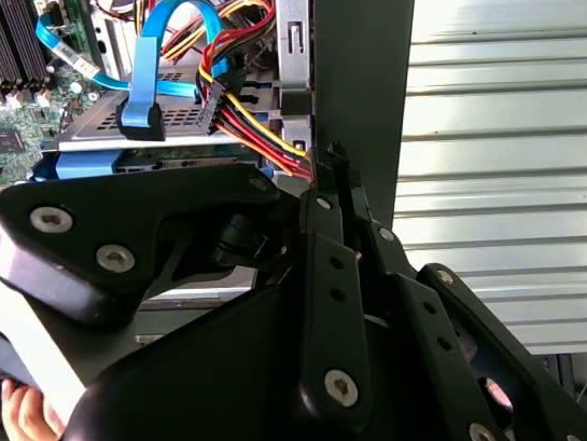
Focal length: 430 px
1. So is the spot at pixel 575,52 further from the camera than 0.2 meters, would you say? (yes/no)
yes
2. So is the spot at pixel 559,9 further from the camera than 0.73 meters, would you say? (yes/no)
no
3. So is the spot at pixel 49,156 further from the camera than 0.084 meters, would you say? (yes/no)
yes
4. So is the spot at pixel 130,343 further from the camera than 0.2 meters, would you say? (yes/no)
no
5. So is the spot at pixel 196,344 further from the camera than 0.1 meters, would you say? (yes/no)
no
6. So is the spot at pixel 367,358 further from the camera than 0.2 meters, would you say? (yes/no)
no
